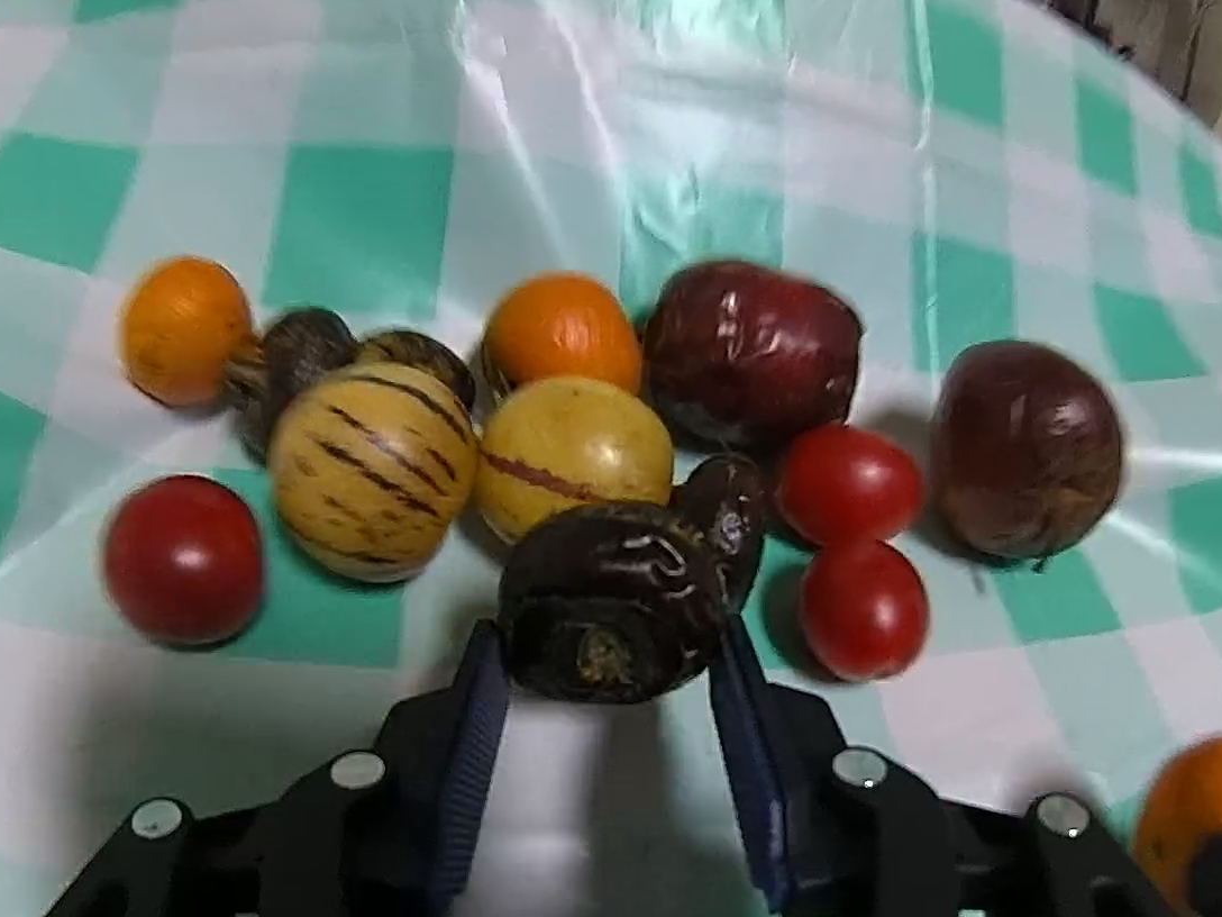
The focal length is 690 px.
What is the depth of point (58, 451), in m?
0.136
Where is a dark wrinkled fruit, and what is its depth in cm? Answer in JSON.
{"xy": [611, 619], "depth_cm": 10.6}
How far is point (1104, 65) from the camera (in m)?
0.252
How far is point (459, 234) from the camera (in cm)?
20.2
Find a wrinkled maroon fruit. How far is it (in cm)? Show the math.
Pixel: (751, 355)
Edges: (640, 336), (856, 386)
Size in the image = sqrt((856 - 640)^2 + (386 - 336)^2) = 222 px
Real size: about 6.1 cm
Distance = focal length * real size / size in the image = 690 * 6.1 / 222 = 19.0 cm
